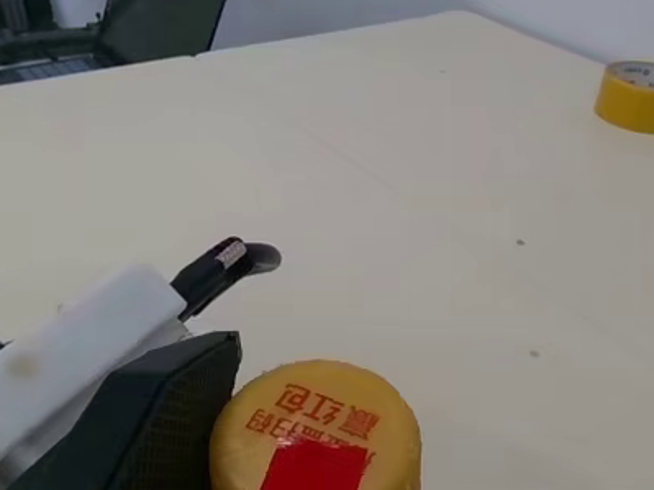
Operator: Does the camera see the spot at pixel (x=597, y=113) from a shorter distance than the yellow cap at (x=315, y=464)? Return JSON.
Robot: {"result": false}
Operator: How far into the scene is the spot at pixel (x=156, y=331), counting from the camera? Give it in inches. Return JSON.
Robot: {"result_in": 5.1}
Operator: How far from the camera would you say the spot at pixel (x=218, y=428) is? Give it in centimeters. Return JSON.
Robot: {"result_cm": 8.2}
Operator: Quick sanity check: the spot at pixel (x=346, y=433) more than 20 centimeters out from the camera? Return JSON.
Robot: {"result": false}
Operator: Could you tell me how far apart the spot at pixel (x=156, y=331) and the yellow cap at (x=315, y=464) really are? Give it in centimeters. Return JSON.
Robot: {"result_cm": 5.9}
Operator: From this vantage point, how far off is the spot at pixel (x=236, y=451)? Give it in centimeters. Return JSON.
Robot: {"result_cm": 8.1}
